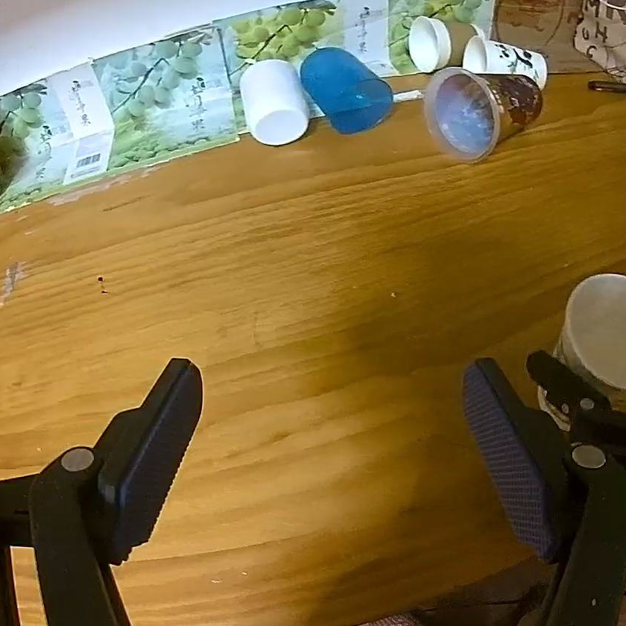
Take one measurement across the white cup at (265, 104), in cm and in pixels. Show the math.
Actual span ≈ 6.0 cm
Opposite edges: (244, 110), (303, 94)
Span in the image = √((303 - 244)² + (110 - 94)²) = 61 px
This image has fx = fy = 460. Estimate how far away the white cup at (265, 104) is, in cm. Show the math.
Depth = focal length · actual span / span in the image = 460 · 6.0 / 61 = 45.2 cm
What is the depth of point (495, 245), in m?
0.350
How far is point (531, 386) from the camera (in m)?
0.269
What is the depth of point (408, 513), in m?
0.224
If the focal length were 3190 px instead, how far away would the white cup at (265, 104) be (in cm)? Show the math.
Depth = focal length · actual span / span in the image = 3190 · 6.0 / 61 = 313.8 cm
